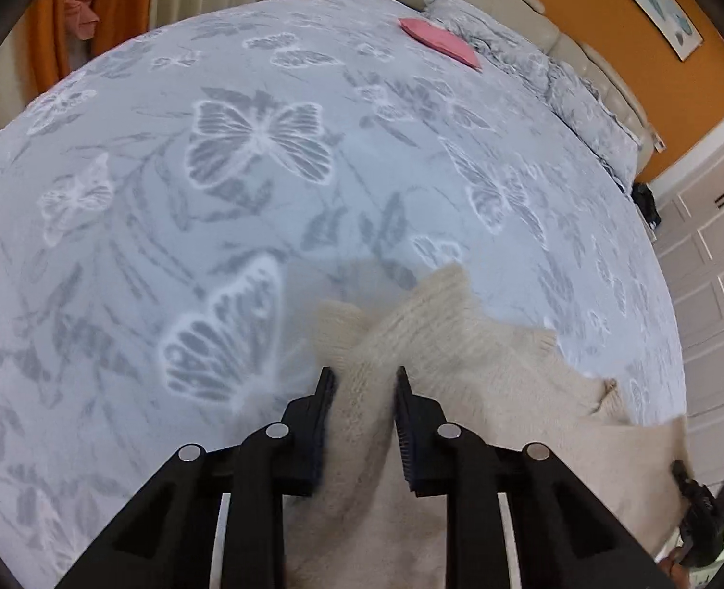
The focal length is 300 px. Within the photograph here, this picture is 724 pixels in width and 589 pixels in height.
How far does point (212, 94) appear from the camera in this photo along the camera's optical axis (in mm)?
193

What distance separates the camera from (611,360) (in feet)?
0.894

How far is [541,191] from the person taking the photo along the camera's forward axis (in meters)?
0.359

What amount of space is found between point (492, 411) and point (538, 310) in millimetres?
127

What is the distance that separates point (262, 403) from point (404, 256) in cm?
12.7

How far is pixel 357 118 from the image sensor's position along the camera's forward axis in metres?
0.246

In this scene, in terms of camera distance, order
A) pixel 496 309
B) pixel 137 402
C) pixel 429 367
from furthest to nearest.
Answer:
pixel 496 309
pixel 429 367
pixel 137 402

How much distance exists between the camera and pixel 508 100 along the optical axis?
0.561 metres

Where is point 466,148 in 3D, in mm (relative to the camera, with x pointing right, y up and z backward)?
(124, 174, -308)

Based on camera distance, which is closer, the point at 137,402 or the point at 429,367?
the point at 137,402

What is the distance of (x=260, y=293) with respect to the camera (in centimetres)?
14.7

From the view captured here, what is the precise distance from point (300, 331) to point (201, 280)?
59 millimetres

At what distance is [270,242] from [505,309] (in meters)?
0.180

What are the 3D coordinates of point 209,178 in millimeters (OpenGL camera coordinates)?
(-97, 75, -162)

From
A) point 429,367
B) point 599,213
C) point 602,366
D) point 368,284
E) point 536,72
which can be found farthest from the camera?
point 536,72

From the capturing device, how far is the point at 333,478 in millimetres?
99

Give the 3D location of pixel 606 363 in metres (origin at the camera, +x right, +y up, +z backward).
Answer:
(0.301, -0.083, -0.265)

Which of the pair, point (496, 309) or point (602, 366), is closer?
point (496, 309)

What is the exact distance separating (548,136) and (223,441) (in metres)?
0.854

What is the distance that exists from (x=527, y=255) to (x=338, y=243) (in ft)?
0.658

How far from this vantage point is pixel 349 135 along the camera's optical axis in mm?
229

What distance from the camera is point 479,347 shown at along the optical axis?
0.554 ft

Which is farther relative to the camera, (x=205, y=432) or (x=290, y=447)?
(x=205, y=432)
